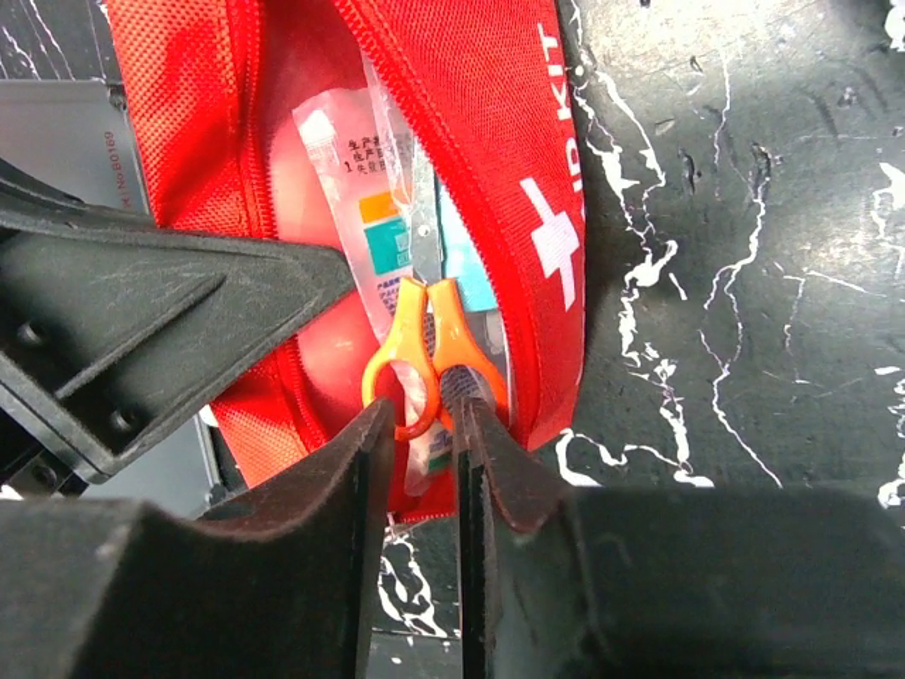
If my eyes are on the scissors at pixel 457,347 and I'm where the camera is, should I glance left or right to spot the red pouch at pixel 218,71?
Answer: left
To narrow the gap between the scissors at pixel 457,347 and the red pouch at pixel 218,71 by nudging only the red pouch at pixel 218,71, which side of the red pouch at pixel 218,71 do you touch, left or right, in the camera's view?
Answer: left
